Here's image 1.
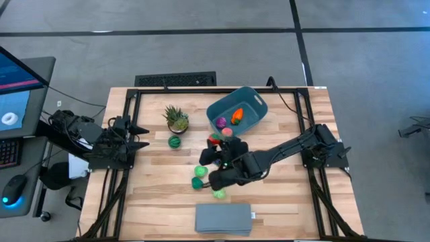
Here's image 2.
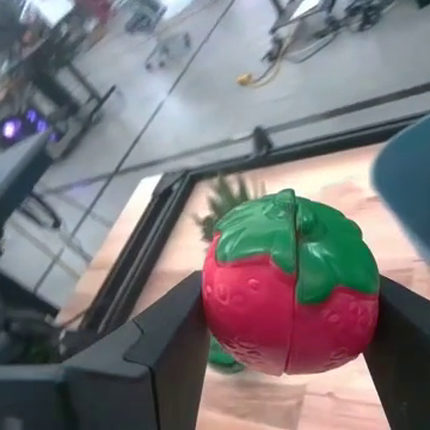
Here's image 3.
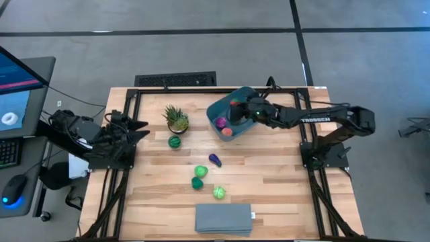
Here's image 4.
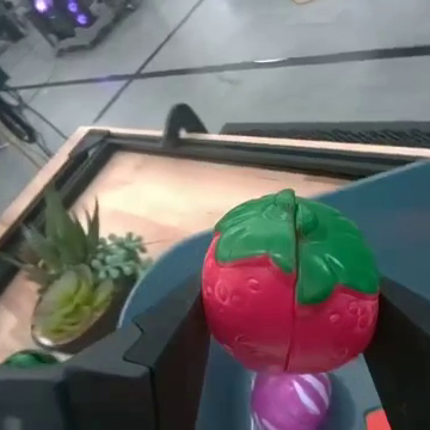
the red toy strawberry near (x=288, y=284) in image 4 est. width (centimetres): 4
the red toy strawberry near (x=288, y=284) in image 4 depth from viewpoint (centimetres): 8
